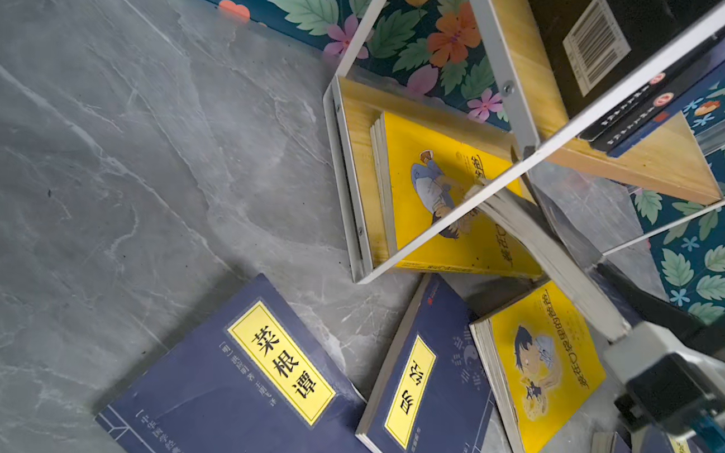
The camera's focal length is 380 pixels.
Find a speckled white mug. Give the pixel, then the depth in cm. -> Not in the image.
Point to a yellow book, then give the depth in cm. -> <436, 196>, 38 cm
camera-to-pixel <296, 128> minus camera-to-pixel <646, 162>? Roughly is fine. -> 13 cm.
